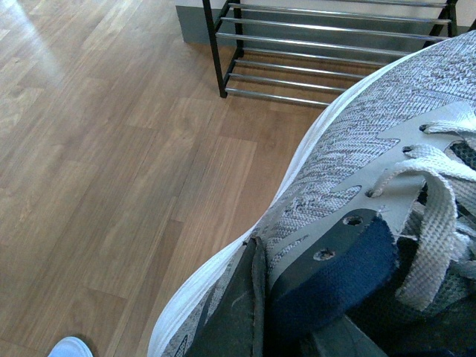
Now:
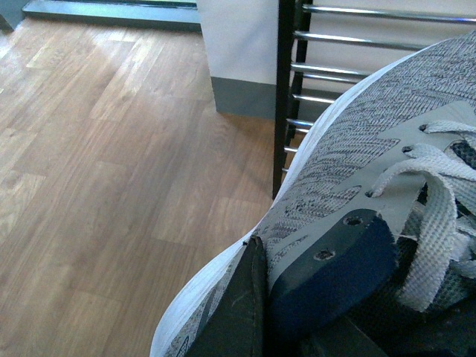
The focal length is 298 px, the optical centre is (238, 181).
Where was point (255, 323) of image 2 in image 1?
on the gripper
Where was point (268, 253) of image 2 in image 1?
on the gripper
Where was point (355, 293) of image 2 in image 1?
on the gripper
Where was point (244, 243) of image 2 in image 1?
on the gripper
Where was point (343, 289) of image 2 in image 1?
on the gripper
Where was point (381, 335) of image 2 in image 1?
on the gripper
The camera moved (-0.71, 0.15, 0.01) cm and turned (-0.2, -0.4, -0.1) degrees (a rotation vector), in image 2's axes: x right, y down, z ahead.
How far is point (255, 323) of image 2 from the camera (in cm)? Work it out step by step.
Match in image 1: it moves with the camera, so can't triangulate
Depth by eye: about 6.3 cm
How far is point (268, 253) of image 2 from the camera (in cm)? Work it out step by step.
Match in image 1: it moves with the camera, so can't triangulate
Depth by eye: about 9.0 cm
